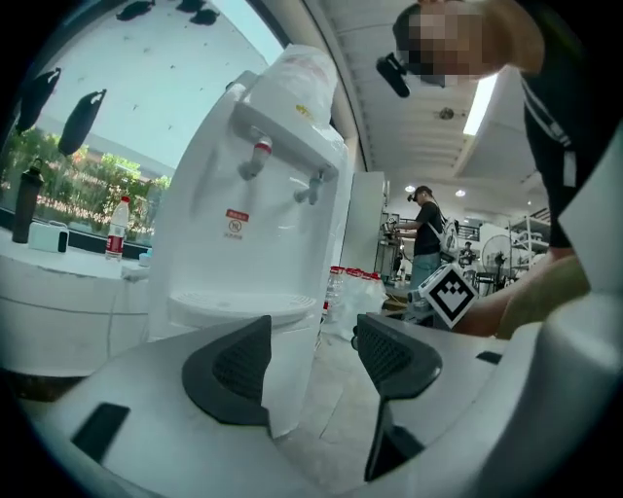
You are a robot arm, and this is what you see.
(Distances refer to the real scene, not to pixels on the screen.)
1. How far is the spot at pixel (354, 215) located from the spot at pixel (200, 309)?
roughly 185.5cm
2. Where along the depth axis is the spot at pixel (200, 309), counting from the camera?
roughly 13.6cm
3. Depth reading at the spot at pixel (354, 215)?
roughly 181.2cm
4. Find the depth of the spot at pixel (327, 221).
roughly 30.6cm
